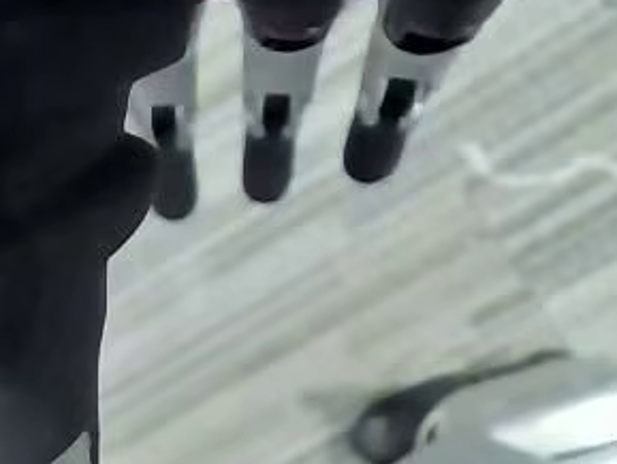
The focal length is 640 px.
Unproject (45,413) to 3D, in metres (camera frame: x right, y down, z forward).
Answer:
(-0.028, 0.019, 0.065)

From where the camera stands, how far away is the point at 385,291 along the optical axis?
65.1cm

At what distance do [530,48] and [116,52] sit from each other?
27.10 inches

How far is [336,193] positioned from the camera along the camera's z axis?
0.677 meters

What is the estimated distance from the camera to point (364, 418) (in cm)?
62.7

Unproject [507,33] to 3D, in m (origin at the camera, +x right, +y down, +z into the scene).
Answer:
(0.190, -0.191, 0.691)

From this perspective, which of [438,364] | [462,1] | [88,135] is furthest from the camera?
[438,364]

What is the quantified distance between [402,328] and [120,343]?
0.948 ft

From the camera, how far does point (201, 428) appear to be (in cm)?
63.5

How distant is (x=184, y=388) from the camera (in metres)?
0.645

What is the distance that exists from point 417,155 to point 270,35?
562 mm

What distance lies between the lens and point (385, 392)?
2.068 feet

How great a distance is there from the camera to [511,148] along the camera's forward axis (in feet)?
2.191

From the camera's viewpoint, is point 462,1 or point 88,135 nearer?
point 88,135

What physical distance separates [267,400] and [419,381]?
147 mm

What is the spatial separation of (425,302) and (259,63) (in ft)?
1.694

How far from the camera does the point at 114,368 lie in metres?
0.654

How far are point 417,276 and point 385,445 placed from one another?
165 millimetres

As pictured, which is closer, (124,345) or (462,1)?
(462,1)

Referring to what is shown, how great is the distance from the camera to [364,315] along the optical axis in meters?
0.648

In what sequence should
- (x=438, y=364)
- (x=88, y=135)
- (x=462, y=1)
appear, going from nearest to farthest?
(x=88, y=135)
(x=462, y=1)
(x=438, y=364)

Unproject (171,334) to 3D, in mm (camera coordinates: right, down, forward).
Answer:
(-142, 108, 659)

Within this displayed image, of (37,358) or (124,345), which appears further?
(124,345)
